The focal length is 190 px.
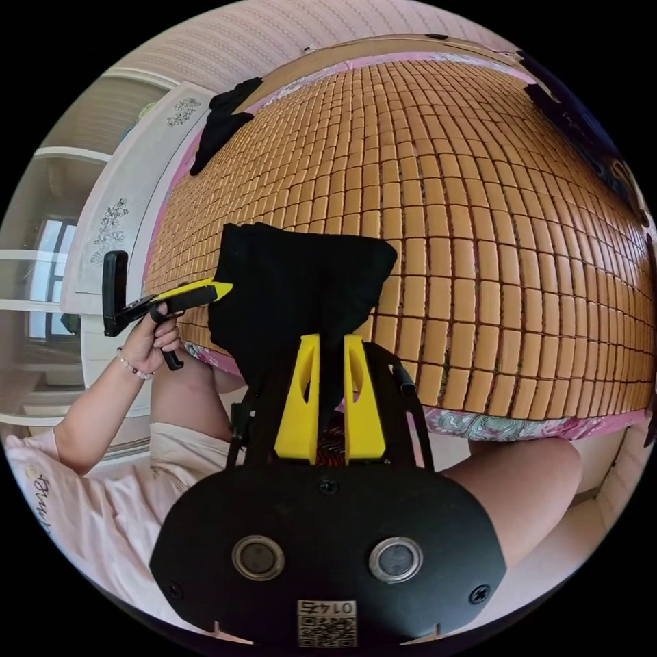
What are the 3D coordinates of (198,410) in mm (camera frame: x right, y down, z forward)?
(-270, 156, 328)

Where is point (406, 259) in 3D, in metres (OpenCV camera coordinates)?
(0.076, -0.073, 0.167)

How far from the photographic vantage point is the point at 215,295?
24.1 cm

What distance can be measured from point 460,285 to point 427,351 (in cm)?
6.7

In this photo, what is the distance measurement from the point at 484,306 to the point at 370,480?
0.550ft

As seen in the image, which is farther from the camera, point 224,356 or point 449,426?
point 224,356

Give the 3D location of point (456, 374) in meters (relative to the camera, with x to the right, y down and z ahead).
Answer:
(0.113, 0.034, 0.145)

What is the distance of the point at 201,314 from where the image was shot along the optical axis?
1.124 feet

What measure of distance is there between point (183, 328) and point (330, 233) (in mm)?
413

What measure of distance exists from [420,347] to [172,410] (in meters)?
0.446

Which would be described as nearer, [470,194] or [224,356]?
[470,194]

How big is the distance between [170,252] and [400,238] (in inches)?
28.72

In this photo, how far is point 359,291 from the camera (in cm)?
16.7

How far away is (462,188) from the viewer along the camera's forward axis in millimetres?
134

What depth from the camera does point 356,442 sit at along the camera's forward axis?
0.198 ft

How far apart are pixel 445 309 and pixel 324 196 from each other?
208mm

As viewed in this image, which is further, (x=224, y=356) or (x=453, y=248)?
(x=224, y=356)

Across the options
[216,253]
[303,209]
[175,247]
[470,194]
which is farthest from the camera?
[175,247]

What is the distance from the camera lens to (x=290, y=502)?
39mm

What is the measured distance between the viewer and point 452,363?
147 mm

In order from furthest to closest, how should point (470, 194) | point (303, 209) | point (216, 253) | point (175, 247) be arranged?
point (175, 247) > point (216, 253) > point (303, 209) > point (470, 194)

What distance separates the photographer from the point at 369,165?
0.184m

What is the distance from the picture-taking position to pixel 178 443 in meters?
0.245
